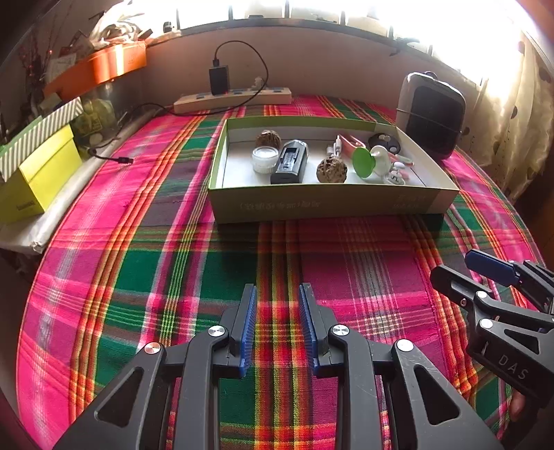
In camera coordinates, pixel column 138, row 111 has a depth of 40 centimeters.
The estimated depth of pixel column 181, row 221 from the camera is 17 centimeters.
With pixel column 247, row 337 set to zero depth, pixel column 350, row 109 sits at 33 centimeters.
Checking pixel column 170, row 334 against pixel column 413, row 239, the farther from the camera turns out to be pixel column 413, row 239.
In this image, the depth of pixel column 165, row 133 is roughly 30 centimeters.
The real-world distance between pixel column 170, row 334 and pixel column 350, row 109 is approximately 51 centimeters.
